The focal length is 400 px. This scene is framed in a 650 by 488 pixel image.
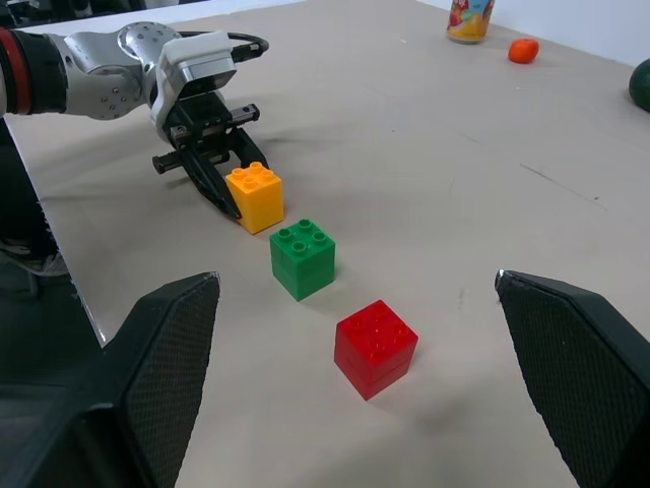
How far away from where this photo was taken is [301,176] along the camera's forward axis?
369 mm

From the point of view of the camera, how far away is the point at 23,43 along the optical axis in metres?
0.28

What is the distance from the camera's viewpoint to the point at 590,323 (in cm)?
6.9

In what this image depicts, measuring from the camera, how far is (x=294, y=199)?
34.3cm

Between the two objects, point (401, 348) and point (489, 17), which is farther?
point (489, 17)

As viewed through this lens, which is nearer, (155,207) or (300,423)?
(300,423)

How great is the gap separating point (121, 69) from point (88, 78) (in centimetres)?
2.5

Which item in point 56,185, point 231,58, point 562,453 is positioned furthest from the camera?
point 56,185

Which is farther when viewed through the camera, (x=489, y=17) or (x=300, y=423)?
(x=489, y=17)

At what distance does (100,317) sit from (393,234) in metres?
0.21

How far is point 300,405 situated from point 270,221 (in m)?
0.15

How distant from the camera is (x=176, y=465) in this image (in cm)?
7.1

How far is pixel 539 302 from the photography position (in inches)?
3.24

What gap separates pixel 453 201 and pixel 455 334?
0.14m

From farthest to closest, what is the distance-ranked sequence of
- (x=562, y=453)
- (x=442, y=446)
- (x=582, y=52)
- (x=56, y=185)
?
(x=582, y=52), (x=56, y=185), (x=442, y=446), (x=562, y=453)

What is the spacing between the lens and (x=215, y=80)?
28.7 cm

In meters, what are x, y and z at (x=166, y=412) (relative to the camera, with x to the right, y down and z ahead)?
(-0.026, 0.028, 0.067)

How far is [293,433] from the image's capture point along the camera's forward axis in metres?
0.20

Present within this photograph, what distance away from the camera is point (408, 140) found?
42.0 cm

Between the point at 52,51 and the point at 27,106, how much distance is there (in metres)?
0.04

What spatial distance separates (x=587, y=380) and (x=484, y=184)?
32.4 cm

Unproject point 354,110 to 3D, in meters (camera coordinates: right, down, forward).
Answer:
(0.039, -0.155, 0.469)

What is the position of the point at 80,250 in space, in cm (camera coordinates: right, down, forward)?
(-17.9, 0.5, 29.7)
